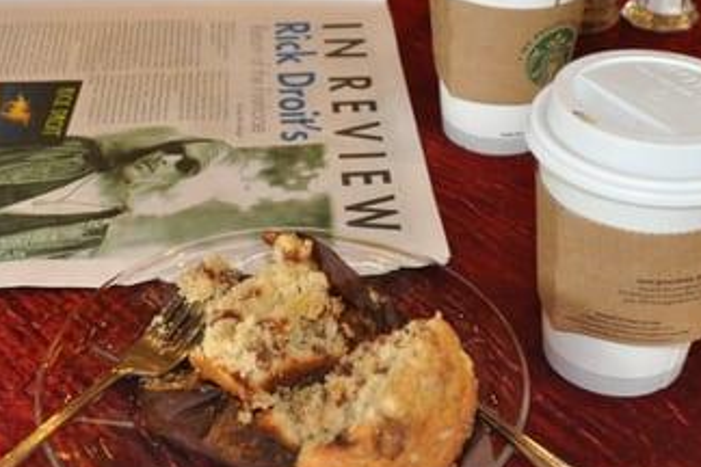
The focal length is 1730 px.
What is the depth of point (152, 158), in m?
0.823
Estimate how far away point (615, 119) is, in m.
0.618
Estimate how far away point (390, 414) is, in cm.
59.6
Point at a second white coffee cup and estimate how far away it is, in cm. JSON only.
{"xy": [641, 210], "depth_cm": 61.5}
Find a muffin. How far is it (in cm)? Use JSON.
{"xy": [332, 375], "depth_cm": 63.6}
